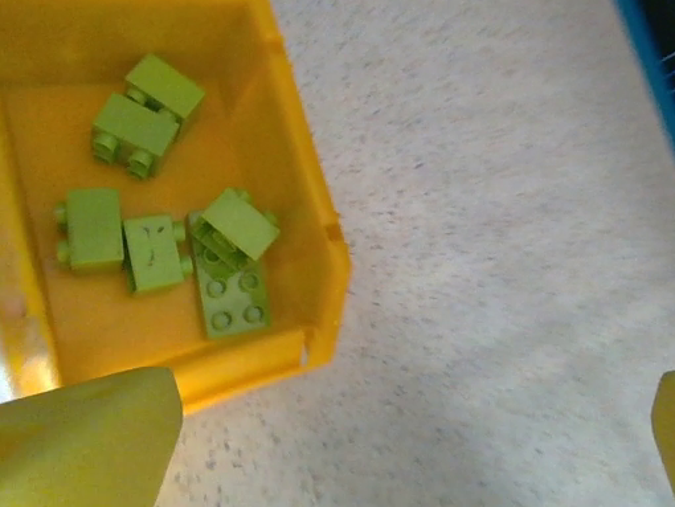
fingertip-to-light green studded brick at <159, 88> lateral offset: 123 millimeters to the left.
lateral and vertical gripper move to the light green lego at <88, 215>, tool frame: 136 millimeters to the left, 27 millimeters down.
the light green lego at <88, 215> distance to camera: 212 millimeters.
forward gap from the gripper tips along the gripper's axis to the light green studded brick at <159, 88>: 174 millimeters.
